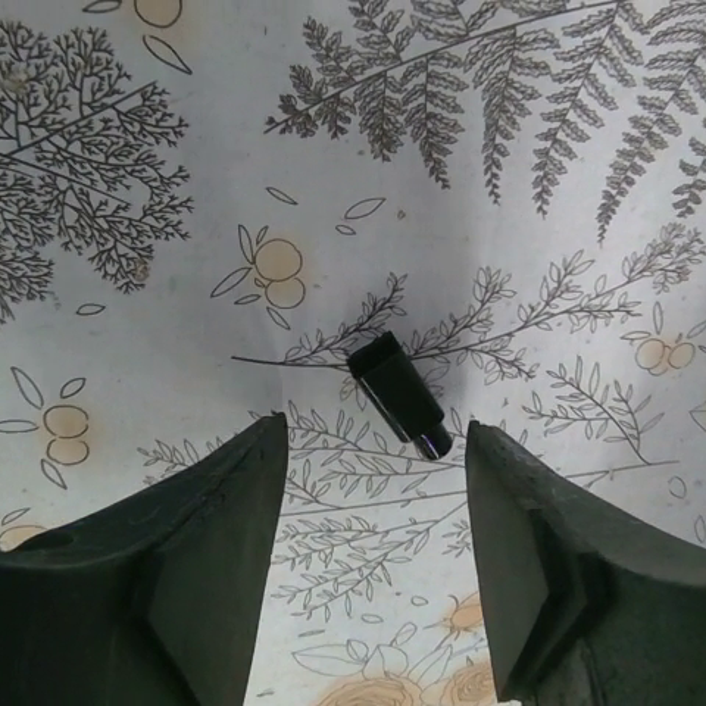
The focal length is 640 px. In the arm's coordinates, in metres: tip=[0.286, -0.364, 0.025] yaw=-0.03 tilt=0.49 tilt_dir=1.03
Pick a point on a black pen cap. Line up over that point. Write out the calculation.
Black pen cap: pixel (383, 371)
Where the gripper would land: (358, 412)
Gap right in the picture ≈ 0.004 m
Gap up in the picture ≈ 0.016 m
Picture right, in the arm's axes = (cos(yaw), sin(yaw)) = (cos(-0.03), sin(-0.03)) = (1.000, -0.030)
Picture up, in the arm's axes = (-sin(yaw), cos(yaw)) = (0.030, 1.000)
Move = gap right · picture right + gap up · picture up = 0.004 · (1.000, -0.030) + 0.016 · (0.030, 1.000) = (0.004, 0.016) m
New position = tip + move = (0.286, -0.364) + (0.004, 0.016) = (0.290, -0.348) m
Length of the move = √(0.004² + 0.016²) = 0.016 m
Lined up already (within 0.02 m)? 0.016 < 0.02, so yes
